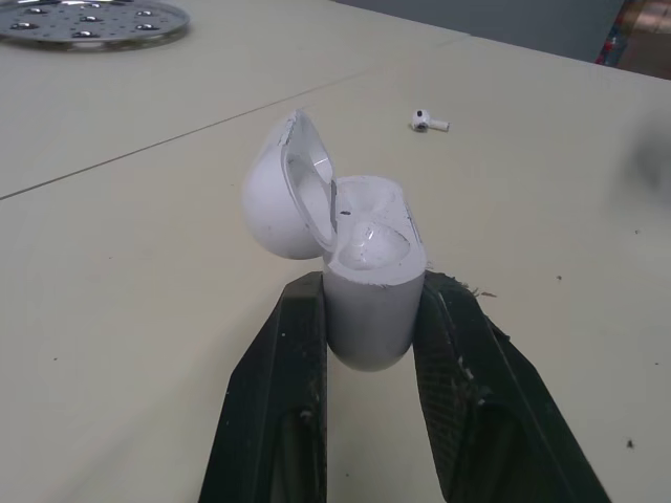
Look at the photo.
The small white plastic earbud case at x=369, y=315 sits three inches from the camera.
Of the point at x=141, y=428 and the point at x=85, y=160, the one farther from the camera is the point at x=85, y=160.
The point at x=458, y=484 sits three inches from the camera.
